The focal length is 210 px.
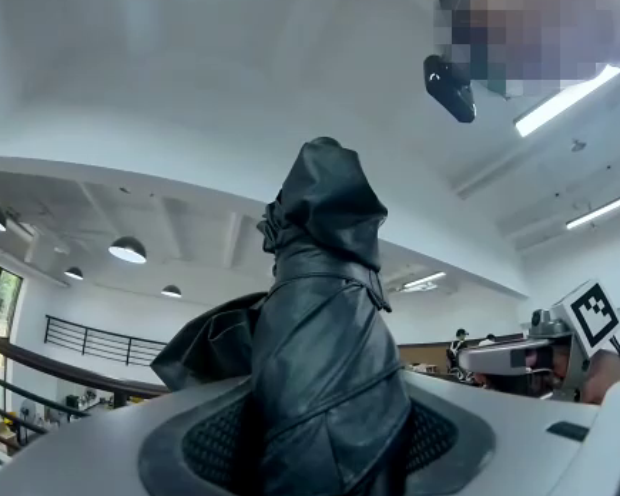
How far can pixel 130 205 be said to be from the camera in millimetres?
3554

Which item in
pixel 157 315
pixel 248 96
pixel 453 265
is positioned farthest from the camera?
pixel 157 315

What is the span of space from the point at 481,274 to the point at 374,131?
7.714 ft

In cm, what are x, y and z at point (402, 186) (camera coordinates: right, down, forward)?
(103.3, -71.2, 229.0)

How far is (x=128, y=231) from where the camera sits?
4.296 metres

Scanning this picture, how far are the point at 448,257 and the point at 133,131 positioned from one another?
10.380 feet

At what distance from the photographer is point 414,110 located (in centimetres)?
215.1

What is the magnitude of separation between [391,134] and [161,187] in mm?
2537

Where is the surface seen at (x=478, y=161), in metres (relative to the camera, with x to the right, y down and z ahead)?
(2.378, -1.289, 2.543)

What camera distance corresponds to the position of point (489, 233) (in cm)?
313.3

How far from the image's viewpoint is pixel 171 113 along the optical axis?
1420 mm

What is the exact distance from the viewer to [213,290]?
249.93 inches

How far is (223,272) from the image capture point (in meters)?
6.634

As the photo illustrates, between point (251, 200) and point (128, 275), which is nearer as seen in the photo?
point (251, 200)

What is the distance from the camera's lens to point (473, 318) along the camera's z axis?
4.625 m

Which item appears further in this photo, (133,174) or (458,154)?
(458,154)

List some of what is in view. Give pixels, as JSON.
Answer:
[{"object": "umbrella", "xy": [324, 339]}]

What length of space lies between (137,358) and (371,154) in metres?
7.592
